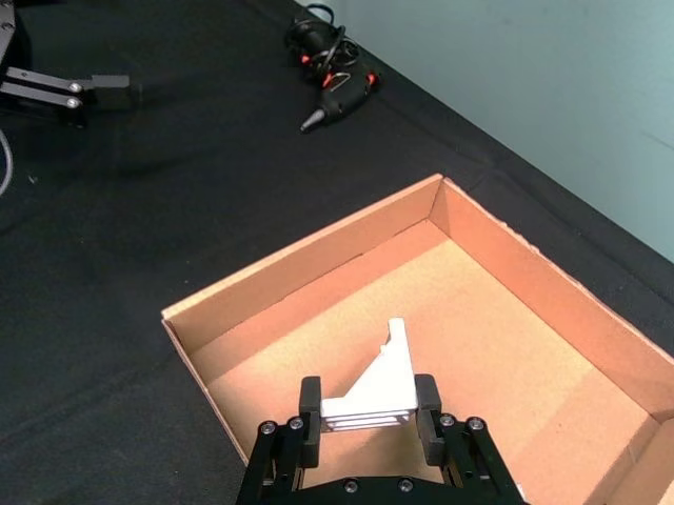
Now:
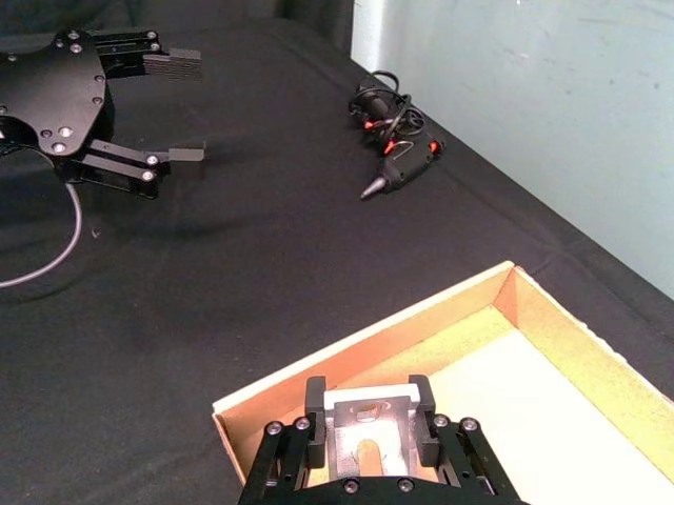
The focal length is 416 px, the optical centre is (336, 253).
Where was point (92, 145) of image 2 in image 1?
[8, 73]
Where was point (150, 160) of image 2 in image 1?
[73, 87]
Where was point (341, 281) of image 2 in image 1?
[285, 207]
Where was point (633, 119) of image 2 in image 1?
[565, 47]
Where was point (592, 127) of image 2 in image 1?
[529, 58]
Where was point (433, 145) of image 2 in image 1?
[371, 77]
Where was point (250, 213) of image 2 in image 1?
[191, 150]
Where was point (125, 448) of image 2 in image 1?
[84, 366]
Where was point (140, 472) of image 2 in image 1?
[101, 385]
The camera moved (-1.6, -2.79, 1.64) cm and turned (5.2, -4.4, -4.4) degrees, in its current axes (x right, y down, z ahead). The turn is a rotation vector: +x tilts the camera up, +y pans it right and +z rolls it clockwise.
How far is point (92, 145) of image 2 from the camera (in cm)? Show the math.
Match in image 1: (8, 73)
Lens distortion: small
Corrected for the turn = (8, 73) rotated by (-5.2, 4.4, 4.4) degrees = (79, 103)
Disparity in y = 103 - 145 = -42 px
Pixels from centre = 103 - 253 = -150 px
Depth = (focal length * move down - pixels from centre * move ahead) / disparity = (416 * (-2.79) - (-150) * 1.64) / (-42) = (-1160.64 - (-246)) / (-42) = -914.64 / (-42) = 21.8 cm
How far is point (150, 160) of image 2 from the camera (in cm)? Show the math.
Match in image 1: (73, 87)
Lens distortion: small
Corrected for the turn = (73, 87) rotated by (-5.2, 4.4, 4.4) degrees = (134, 118)
Disparity in y = 118 - 160 = -42 px
Pixels from centre = 118 - 253 = -135 px
Depth = (focal length * move down - pixels from centre * move ahead) / disparity = (416 * (-2.79) - (-135) * 1.64) / (-42) = (-1160.64 - (-221.4)) / (-42) = -939.24 / (-42) = 22.4 cm
